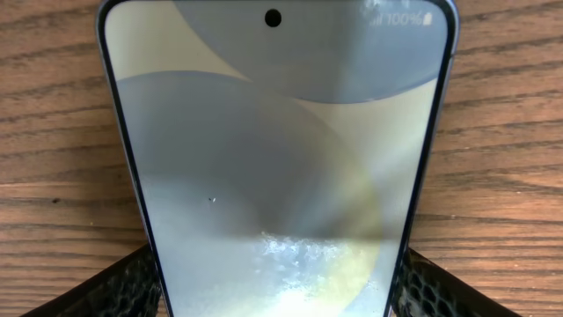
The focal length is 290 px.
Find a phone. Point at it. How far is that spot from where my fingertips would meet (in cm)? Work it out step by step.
Where the fingertips would meet: at (279, 260), depth ~ 9.5 cm
Phone: at (278, 92), depth ~ 6.4 cm
Forward = object depth - fingertip depth = 6.4 - 9.5 = -3.1 cm
Right of the fingertips ~ 0.0 cm
Down from the fingertips ~ -4.8 cm
Distance = sqrt(forward**2 + right**2 + down**2) = sqrt((-3.1)**2 + 0.0**2 + (-4.8)**2) = 5.7 cm
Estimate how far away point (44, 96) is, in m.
0.073
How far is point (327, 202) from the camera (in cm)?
7.5
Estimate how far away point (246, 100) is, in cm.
6.4
